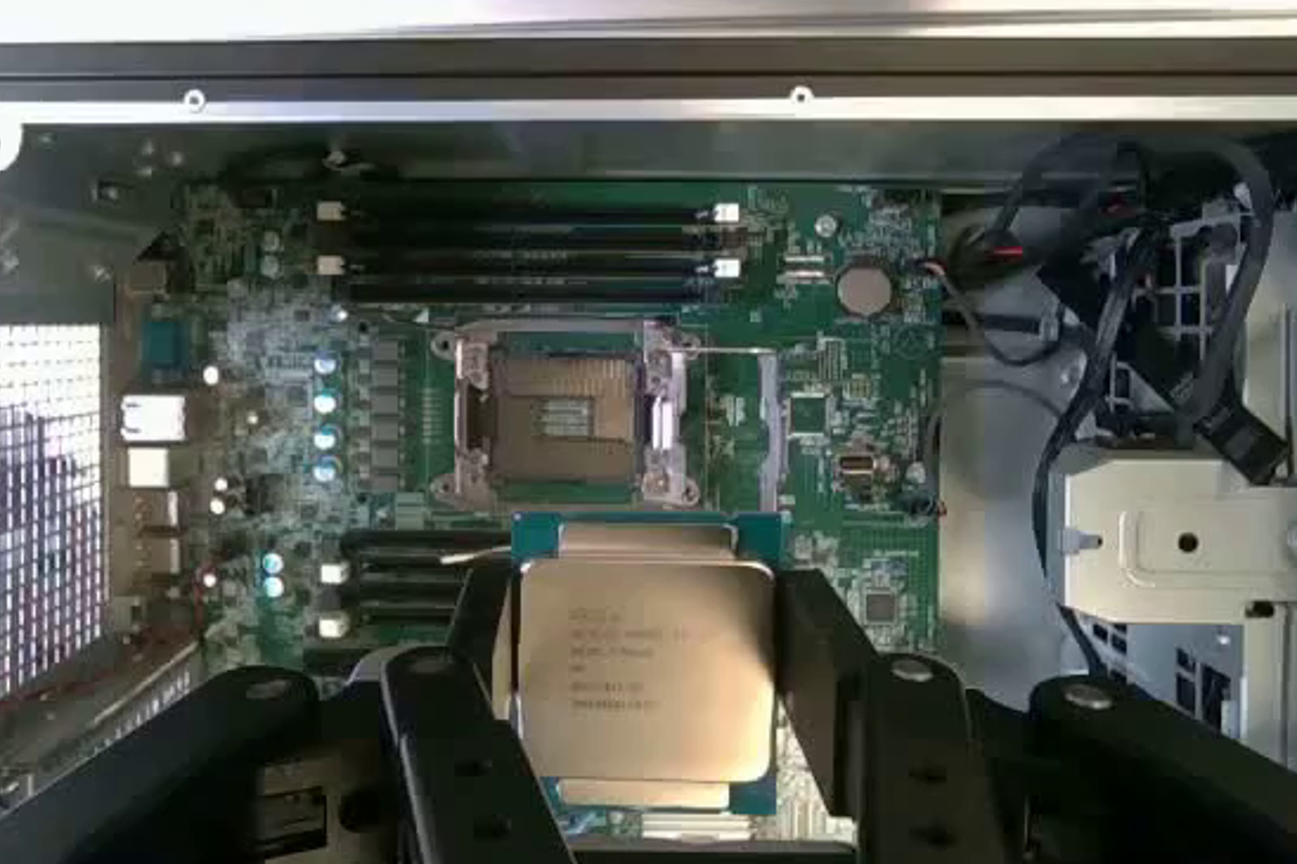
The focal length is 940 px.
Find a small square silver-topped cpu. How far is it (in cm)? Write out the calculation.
Pixel: (644, 654)
Edges: (646, 559), (646, 779)
Apparent size = 779 - 559 = 220 px
Physical size ~ 3.1 cm
Distance = focal length * physical size / apparent size = 940 * 3.1 / 220 = 13.2 cm
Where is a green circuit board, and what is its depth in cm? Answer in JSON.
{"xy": [812, 356], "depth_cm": 35.6}
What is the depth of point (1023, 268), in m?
0.359
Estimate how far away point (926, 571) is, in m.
0.355
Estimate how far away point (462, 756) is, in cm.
8.4
